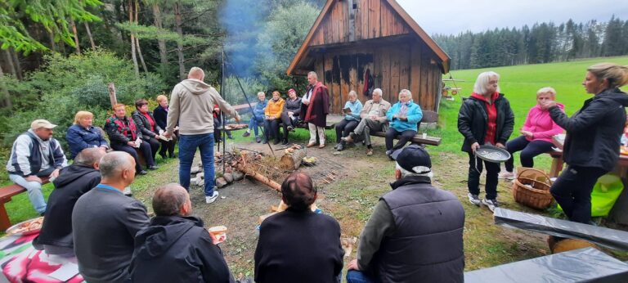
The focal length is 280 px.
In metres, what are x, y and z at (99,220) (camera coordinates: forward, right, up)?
(1.85, -1.42, -0.52)

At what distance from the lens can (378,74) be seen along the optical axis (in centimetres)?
863

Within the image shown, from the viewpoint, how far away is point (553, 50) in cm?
4256

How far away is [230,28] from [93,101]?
28.7ft

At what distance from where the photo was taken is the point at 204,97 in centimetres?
407

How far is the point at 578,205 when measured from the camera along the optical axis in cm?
274

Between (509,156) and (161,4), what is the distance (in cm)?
1744

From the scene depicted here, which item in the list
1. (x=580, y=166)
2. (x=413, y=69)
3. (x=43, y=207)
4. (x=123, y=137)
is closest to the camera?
(x=580, y=166)

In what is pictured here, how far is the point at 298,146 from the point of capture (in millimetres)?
5980

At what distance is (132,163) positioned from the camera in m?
2.20

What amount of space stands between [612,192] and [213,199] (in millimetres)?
5084

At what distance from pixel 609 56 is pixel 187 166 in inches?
1888

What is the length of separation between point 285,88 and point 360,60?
6.19 metres

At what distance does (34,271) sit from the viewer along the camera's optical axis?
2326mm

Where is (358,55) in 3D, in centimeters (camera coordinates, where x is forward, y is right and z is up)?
(886, 141, 273)

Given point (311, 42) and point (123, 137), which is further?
point (311, 42)

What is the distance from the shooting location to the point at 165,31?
14594 millimetres

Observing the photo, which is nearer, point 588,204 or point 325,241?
point 325,241

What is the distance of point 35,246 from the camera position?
2.43m

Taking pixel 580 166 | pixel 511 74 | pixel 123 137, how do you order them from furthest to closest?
1. pixel 511 74
2. pixel 123 137
3. pixel 580 166

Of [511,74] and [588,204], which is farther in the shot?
[511,74]

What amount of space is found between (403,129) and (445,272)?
15.2 feet

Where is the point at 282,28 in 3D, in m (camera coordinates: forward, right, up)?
(14.41, -1.62, 5.84)
